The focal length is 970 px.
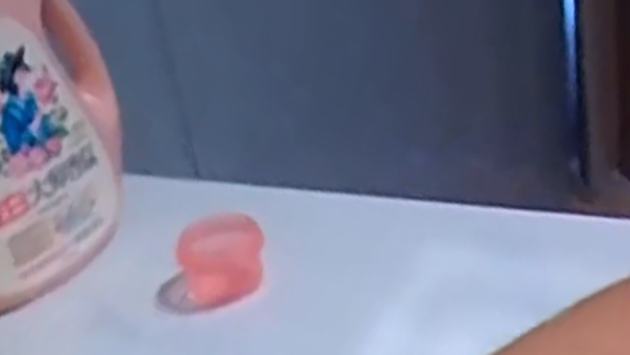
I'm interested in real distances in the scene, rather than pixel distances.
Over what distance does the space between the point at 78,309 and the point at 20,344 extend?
31mm

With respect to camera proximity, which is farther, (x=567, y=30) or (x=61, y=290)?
(x=567, y=30)

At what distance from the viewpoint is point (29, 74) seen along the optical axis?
1.634 feet

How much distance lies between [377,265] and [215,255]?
0.081 m

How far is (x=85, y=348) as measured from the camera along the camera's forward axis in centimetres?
47.6

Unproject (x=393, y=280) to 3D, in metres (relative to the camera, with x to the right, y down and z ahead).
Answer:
(0.039, 0.050, 0.478)

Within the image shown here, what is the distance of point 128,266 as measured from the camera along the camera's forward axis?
1.767 feet

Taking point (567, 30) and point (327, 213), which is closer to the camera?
point (327, 213)

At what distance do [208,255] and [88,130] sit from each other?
0.107m

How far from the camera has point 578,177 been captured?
223.4 centimetres

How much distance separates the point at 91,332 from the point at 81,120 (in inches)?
4.63

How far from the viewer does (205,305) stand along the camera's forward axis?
49.9cm

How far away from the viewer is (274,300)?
49.1 cm

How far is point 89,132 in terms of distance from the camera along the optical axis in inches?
21.48

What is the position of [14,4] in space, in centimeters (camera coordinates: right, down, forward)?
(-14.5, -8.4, 48.7)

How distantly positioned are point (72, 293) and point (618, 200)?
1.900 metres

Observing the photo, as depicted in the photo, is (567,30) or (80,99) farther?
(567,30)

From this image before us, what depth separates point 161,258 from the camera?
54.0 cm

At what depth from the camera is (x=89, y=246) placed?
54.0 centimetres

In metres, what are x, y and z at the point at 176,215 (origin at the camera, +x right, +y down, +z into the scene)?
(-0.079, 0.021, 0.576)

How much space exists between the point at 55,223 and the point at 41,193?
0.062 feet
